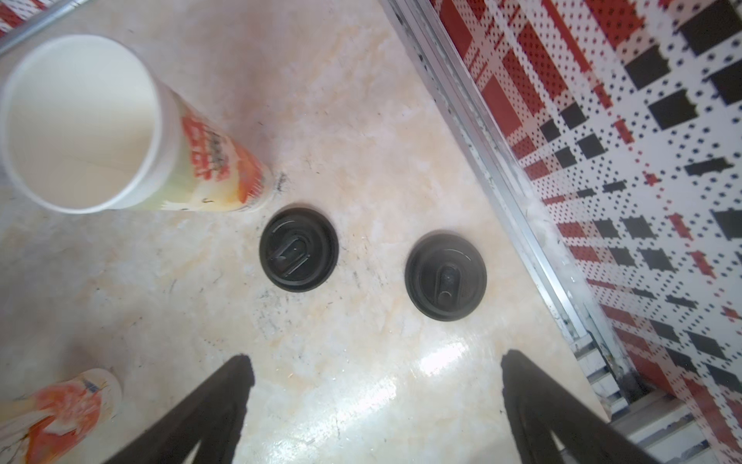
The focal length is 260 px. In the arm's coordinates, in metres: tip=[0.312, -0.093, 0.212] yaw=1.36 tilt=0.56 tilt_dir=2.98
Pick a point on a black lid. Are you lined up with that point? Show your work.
Black lid: at (300, 239)
Going straight down, the gripper lands at: (380, 294)
Offset right in the picture ≈ -0.088 m
Offset up in the picture ≈ 0.058 m
Picture right, in the arm's axes = (cos(yaw), sin(yaw)) = (cos(1.36), sin(1.36)) = (0.209, 0.978)
Picture up, in the arm's axes = (-sin(yaw), cos(yaw)) = (-0.978, 0.209)
Move = offset right * picture right + offset up * picture up = -0.088 * (0.209, 0.978) + 0.058 * (-0.978, 0.209) = (-0.075, -0.074) m
Target = tip + move = (0.312, -0.093) + (-0.075, -0.074) = (0.237, -0.167) m
Distance to move = sqrt((-0.075)^2 + (-0.074)^2) = 0.105 m
Lined up (within 0.02 m)? 0.105 >= 0.02, so no
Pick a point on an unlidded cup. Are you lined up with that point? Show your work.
Unlidded cup: at (83, 115)
Going straight down, the gripper lands at: (380, 294)
Offset right in the picture ≈ -0.180 m
Offset up in the picture ≈ 0.119 m
Picture right, in the arm's axes = (cos(yaw), sin(yaw)) = (cos(1.36), sin(1.36)) = (0.209, 0.978)
Picture up, in the arm's axes = (-sin(yaw), cos(yaw)) = (-0.978, 0.209)
Move = offset right * picture right + offset up * picture up = -0.180 * (0.209, 0.978) + 0.119 * (-0.978, 0.209) = (-0.154, -0.151) m
Target = tip + move = (0.312, -0.093) + (-0.154, -0.151) = (0.158, -0.244) m
Distance to move = sqrt((-0.154)^2 + (-0.151)^2) = 0.216 m
Lined up (within 0.02 m)? 0.216 >= 0.02, so no
